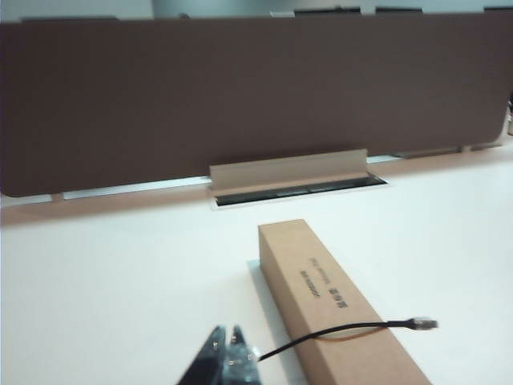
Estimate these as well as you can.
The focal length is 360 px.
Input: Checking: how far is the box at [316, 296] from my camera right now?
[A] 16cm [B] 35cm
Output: B
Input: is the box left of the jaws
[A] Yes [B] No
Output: B
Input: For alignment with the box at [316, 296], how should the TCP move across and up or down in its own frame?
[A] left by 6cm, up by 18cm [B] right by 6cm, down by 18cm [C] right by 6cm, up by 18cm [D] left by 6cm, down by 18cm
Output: B
